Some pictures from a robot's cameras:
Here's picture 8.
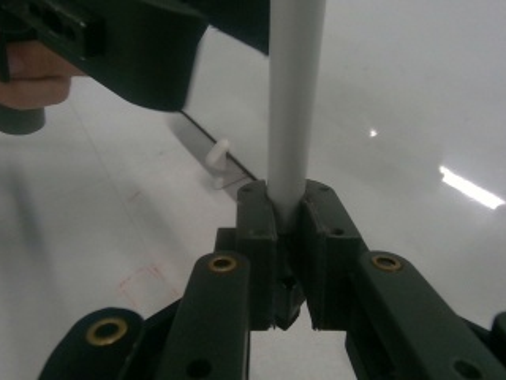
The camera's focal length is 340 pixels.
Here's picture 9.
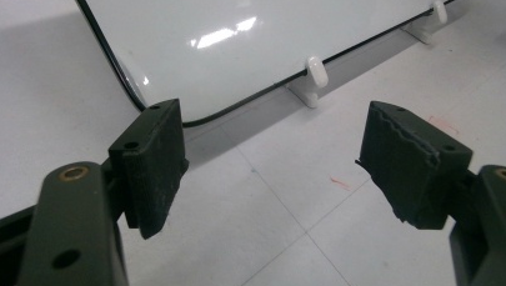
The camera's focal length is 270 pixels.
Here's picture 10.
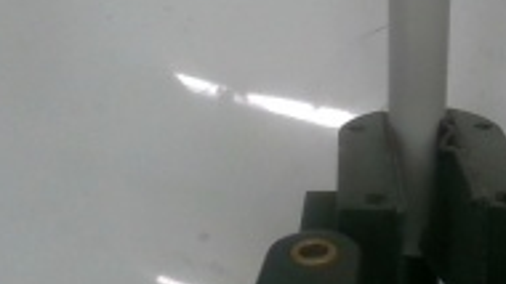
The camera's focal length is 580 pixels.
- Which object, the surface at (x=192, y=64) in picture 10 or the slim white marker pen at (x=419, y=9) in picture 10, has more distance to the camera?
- Out of the surface at (x=192, y=64) in picture 10 and the slim white marker pen at (x=419, y=9) in picture 10, the one further from the camera is the surface at (x=192, y=64) in picture 10.
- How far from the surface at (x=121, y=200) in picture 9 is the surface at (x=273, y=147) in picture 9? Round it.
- Between the surface at (x=273, y=147) in picture 9 and the surface at (x=121, y=200) in picture 9, the distance is 5 inches.
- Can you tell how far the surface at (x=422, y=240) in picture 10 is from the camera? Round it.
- Looking through the camera, the surface at (x=422, y=240) in picture 10 is about 4 inches away.
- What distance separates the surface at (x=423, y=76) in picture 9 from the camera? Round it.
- The camera sees the surface at (x=423, y=76) in picture 9 at a depth of 10 inches.
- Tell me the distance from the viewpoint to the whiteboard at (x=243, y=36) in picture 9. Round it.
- The whiteboard at (x=243, y=36) in picture 9 is at a depth of 7 inches.
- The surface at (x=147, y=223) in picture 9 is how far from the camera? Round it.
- From the lens, the surface at (x=147, y=223) in picture 9 is about 3 inches away.
